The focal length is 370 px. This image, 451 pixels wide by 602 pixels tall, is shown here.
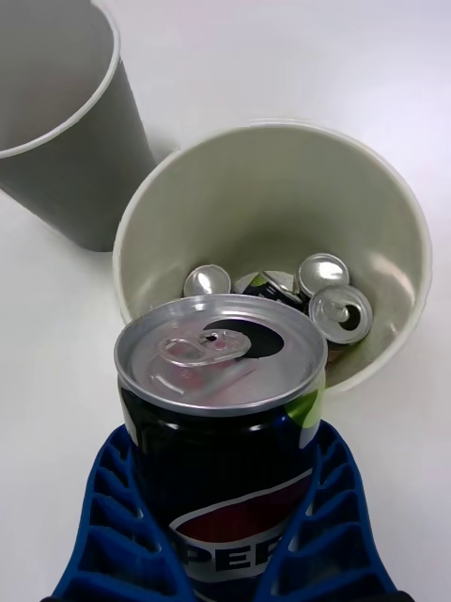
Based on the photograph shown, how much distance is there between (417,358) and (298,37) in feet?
1.778

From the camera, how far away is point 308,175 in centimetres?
30.7

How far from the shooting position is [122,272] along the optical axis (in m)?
0.254

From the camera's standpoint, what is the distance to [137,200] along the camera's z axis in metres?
0.270

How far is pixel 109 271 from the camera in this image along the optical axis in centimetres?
51.3

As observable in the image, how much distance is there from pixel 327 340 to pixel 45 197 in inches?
12.28

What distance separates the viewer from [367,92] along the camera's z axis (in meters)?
0.548

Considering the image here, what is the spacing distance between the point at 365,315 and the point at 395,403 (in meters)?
0.175

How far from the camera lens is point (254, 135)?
0.283 metres

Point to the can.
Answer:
(222, 415)

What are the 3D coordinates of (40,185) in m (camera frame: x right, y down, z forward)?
(-0.177, -0.116, 0.359)

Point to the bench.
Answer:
(309, 56)

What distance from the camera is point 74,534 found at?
0.403 m

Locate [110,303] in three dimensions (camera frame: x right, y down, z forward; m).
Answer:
(-0.149, -0.001, 0.497)

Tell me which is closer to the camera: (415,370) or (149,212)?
(149,212)

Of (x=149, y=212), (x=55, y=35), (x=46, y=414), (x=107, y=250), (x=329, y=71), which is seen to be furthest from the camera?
(x=329, y=71)

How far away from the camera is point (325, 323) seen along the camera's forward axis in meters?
0.295

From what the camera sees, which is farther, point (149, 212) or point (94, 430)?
point (94, 430)

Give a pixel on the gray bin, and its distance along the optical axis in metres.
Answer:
(66, 141), 0.320 metres

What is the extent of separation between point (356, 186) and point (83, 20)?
31.6 centimetres
